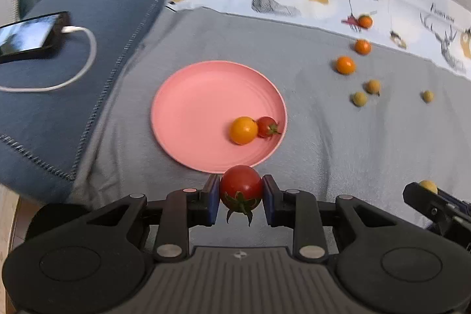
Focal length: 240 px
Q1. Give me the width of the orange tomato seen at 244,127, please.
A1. 3.9 cm.

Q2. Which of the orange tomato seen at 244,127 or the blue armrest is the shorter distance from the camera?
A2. The blue armrest.

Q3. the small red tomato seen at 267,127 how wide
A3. 2.8 cm.

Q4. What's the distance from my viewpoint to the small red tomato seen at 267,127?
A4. 33.9 cm.

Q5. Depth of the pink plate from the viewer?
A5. 37.2 cm.

